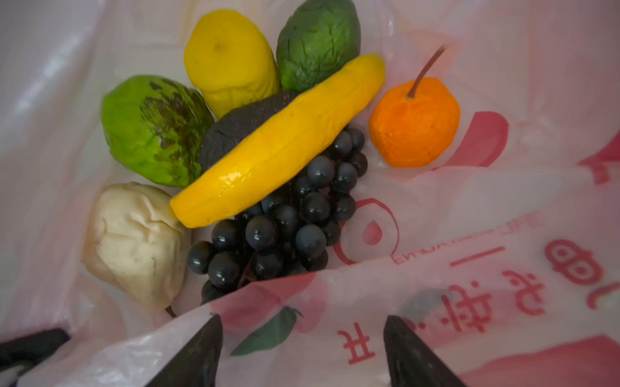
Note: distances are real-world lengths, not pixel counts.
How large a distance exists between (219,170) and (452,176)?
0.160 meters

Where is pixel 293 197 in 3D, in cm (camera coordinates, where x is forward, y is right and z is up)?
(14.0, -0.7, 0.4)

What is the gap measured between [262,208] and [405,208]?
10.5 cm

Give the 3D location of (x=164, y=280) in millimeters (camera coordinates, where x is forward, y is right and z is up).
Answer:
(153, -98, -49)

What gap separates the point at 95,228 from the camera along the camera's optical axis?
140 mm

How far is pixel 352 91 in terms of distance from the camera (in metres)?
0.137

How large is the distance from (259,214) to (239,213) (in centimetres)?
1.5

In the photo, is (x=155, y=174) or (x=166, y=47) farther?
(x=166, y=47)

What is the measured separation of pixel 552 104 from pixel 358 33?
0.482 feet

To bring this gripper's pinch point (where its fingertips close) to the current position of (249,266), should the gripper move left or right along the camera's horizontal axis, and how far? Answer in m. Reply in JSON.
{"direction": "left", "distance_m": 0.031}

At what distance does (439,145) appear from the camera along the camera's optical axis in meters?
0.136

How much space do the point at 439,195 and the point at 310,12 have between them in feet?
0.503

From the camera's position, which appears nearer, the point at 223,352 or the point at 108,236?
the point at 223,352

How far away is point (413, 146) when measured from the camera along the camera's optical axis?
13.8cm

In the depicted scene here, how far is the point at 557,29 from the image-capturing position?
16.5cm

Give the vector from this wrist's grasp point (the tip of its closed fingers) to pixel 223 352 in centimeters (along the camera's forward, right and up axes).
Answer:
(-0.1, -3.3, -0.8)

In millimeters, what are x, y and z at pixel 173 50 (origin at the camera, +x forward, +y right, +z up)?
(240, -144, 161)

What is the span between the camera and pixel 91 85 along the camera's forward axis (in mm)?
256

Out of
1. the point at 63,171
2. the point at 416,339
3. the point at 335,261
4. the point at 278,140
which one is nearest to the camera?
the point at 416,339

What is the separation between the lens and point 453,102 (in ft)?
0.433

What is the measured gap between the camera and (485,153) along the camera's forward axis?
158mm

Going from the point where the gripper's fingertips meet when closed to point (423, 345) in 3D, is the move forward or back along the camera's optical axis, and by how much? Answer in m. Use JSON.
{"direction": "back", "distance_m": 0.021}

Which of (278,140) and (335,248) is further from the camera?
(335,248)

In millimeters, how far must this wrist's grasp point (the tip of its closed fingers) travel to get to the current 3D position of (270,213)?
63

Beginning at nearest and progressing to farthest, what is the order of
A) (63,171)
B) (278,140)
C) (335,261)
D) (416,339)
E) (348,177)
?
1. (416,339)
2. (278,140)
3. (348,177)
4. (335,261)
5. (63,171)

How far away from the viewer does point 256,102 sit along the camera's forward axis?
0.146m

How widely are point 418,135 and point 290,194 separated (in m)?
0.086
